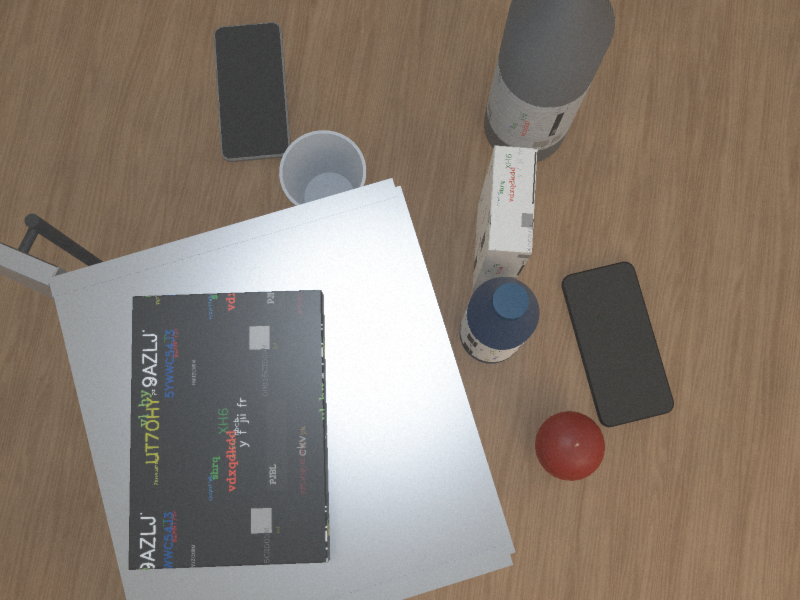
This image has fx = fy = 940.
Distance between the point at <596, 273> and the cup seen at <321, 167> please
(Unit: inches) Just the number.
11.9
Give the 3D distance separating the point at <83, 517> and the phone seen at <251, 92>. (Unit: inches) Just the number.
18.4
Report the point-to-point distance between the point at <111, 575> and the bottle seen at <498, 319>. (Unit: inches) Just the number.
18.1
